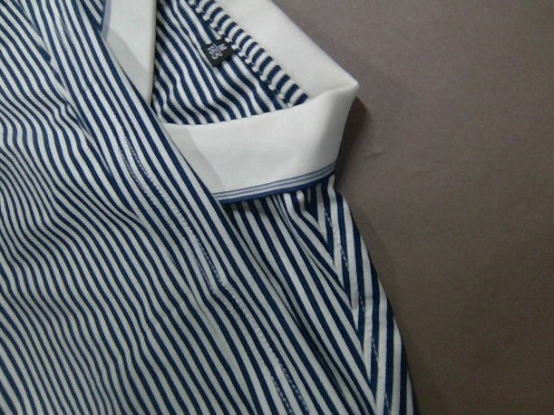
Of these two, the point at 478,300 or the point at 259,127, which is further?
the point at 259,127

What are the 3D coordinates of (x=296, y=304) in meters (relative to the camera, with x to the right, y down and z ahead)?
(0.009, 0.045, 0.195)

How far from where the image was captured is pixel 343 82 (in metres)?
0.191

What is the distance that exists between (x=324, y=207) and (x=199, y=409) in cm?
11.7

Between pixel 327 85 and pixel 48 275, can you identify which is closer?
pixel 327 85

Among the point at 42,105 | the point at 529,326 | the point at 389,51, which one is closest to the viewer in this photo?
the point at 529,326

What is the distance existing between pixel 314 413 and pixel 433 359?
56 mm

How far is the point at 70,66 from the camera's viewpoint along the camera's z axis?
0.849 ft

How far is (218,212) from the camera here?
207 mm

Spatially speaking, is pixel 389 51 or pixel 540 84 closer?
pixel 540 84

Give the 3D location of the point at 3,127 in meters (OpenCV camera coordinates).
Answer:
(-0.186, -0.054, 0.283)

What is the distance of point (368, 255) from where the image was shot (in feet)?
0.606

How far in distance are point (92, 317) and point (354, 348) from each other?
151 millimetres

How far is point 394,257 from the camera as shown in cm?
18.3

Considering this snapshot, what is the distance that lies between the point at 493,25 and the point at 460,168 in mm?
63

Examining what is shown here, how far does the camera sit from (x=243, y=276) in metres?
0.199

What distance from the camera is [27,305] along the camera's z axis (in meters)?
0.262

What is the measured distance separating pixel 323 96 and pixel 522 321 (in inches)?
4.81

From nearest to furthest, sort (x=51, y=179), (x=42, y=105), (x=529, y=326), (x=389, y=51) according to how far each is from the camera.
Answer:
(x=529, y=326)
(x=389, y=51)
(x=51, y=179)
(x=42, y=105)

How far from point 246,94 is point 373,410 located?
16.0 centimetres

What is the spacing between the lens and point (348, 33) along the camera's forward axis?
20.2 centimetres

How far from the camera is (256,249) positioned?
0.206 m

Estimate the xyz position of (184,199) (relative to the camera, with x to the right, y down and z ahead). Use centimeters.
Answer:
(-4.7, -0.4, 21.3)
